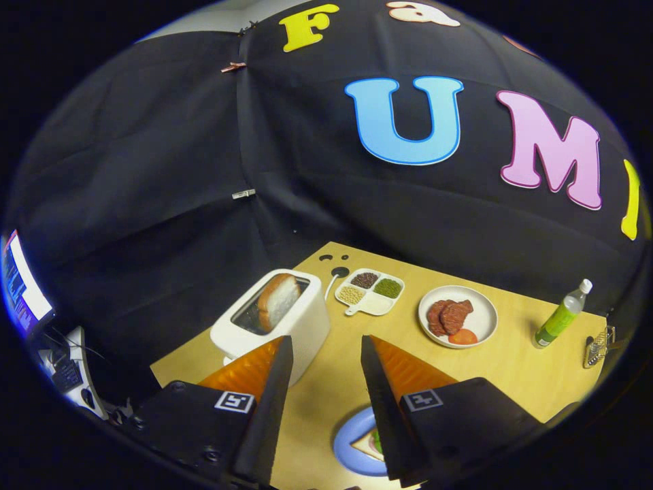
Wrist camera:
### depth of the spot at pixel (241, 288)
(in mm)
Estimated at 952 mm.

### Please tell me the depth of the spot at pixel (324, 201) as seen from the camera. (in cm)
I'd say 81.4 cm.

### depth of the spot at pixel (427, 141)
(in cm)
Somewhere near 47.7 cm.

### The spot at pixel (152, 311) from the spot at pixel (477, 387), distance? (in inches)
About 38.9 in, straight-line.

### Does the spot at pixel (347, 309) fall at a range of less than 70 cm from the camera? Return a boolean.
True

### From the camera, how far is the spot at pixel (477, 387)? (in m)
Depth: 0.058 m.

